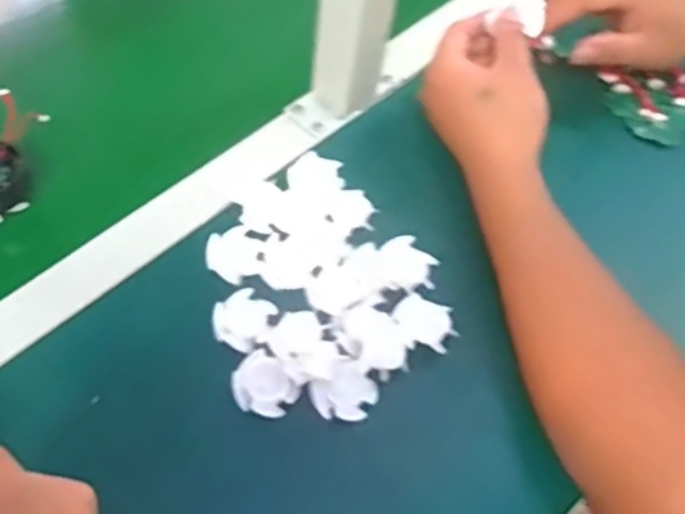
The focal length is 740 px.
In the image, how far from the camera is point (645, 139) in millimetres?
636

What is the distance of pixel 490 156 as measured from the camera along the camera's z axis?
537mm

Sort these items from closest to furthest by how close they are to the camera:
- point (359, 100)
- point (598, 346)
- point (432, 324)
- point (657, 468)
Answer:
1. point (657, 468)
2. point (598, 346)
3. point (432, 324)
4. point (359, 100)

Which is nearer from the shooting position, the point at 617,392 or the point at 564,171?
the point at 617,392

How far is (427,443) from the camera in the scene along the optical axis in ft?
1.577

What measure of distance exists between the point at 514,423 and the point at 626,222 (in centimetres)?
21.7

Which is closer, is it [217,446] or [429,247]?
[217,446]

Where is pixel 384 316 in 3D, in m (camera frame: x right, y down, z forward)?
(0.026, 0.039, 0.507)

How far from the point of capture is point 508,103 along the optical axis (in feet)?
1.758

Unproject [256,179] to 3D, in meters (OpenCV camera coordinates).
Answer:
(-0.065, -0.059, 0.555)

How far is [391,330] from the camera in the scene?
502 mm

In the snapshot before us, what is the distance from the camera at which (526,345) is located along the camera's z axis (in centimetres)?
47.8

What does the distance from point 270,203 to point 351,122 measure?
114 mm

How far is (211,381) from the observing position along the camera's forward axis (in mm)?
481

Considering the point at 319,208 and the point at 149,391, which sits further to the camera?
the point at 319,208

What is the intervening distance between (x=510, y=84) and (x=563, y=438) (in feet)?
0.789

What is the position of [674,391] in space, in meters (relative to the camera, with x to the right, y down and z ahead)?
(0.178, 0.071, 0.443)

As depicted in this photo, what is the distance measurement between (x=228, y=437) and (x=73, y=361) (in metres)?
0.112

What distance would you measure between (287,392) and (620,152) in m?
0.349

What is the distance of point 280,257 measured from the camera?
0.525 meters

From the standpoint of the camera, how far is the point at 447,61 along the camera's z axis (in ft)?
1.814

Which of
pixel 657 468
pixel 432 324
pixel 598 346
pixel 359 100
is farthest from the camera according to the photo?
pixel 359 100

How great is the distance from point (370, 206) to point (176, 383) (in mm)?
191
